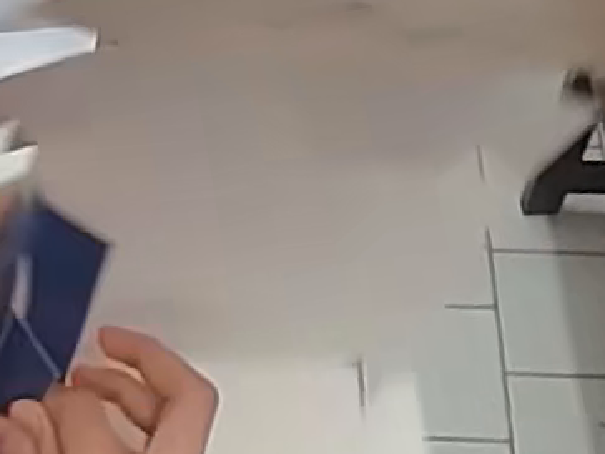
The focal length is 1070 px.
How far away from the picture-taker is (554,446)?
1452 mm

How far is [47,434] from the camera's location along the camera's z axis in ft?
1.13

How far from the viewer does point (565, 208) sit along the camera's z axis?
165.8 centimetres

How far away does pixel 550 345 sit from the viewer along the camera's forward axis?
1.56 m

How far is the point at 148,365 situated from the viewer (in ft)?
1.21

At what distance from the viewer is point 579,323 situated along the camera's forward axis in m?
1.57

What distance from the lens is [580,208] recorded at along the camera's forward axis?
5.428 feet
